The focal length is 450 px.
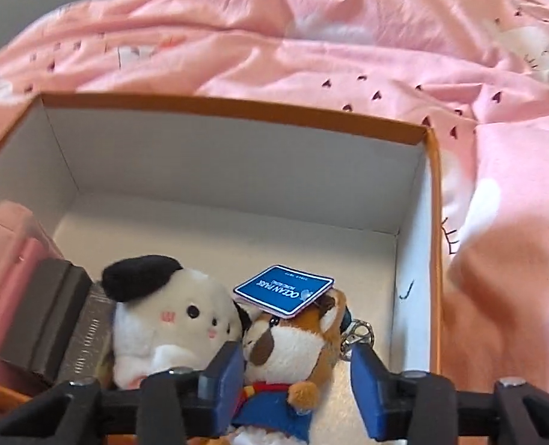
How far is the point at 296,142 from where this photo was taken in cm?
30.7

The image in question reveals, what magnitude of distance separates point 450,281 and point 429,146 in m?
0.11

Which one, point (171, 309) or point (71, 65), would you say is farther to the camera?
point (71, 65)

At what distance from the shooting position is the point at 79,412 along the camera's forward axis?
0.08m

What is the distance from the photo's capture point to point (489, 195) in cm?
32.3

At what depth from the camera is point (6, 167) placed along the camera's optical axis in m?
0.29

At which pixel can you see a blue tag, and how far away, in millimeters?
(283,287), 271 millimeters

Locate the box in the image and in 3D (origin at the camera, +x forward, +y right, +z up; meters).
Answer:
(433, 225), at (0.236, 0.087, -0.001)

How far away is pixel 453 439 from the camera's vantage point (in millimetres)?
66

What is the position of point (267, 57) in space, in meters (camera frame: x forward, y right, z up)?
(0.551, -0.011, 0.211)

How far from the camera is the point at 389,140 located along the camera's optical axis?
0.947ft

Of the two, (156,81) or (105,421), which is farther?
(156,81)

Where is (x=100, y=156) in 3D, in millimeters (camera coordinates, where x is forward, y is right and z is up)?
(357, -146, 56)

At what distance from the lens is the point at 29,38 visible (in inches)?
22.62

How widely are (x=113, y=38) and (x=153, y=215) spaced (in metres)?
0.32

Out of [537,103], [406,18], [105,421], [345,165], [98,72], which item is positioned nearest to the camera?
[105,421]

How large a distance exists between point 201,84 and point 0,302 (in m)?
0.33

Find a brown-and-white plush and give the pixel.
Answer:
(300,352)

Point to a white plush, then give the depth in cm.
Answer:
(179, 314), 23.5 cm

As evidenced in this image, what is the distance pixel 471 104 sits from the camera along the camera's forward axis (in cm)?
47.1

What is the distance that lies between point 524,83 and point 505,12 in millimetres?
264
